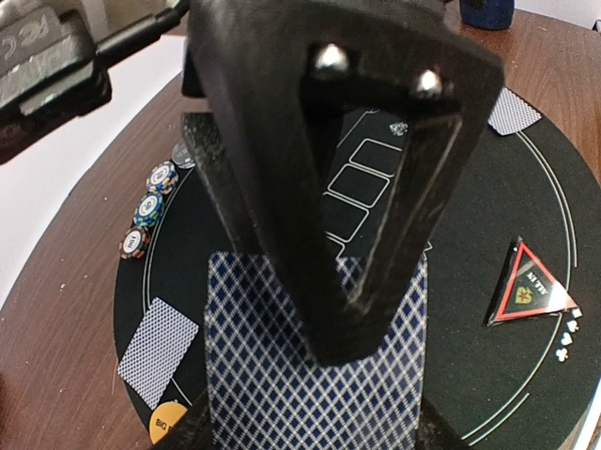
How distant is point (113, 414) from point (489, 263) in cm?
34.6

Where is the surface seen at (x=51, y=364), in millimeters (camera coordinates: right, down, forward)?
(-313, 158, 274)

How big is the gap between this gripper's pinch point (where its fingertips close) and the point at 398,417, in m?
0.035

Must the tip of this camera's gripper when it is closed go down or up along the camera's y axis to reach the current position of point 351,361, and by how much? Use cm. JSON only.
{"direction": "up", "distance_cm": 2.3}

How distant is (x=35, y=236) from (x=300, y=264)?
0.619 meters

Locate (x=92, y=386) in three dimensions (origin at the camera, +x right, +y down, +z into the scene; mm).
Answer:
(-220, 155, 245)

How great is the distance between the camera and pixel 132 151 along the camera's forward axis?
16.81 inches

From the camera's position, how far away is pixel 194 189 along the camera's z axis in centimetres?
32.7

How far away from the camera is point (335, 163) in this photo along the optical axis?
28.5 centimetres

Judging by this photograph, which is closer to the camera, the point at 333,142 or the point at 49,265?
the point at 333,142

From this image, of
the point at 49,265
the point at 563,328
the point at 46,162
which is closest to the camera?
the point at 563,328

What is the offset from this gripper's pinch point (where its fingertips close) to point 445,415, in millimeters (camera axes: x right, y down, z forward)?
(84, 60, 69)

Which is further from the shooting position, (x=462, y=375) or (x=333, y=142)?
(x=462, y=375)

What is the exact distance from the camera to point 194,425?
0.213 ft

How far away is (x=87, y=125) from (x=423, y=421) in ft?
2.056

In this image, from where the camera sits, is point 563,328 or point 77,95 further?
point 563,328

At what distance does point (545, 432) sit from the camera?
5.24 inches

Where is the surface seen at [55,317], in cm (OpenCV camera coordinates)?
(-32.4, 10.6, 30.7)

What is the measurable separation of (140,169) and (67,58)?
1.258 ft

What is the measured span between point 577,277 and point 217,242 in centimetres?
30.1

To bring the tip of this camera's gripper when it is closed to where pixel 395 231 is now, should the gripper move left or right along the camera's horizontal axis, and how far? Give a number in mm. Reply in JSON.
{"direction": "right", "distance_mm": 17}

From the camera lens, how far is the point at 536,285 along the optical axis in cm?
17.2

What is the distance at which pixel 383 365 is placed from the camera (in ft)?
0.235

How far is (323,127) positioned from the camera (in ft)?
0.407

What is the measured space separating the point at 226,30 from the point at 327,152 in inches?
3.67

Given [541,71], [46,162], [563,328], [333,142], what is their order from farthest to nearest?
[46,162] → [541,71] → [563,328] → [333,142]

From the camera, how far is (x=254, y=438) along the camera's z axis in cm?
6.9
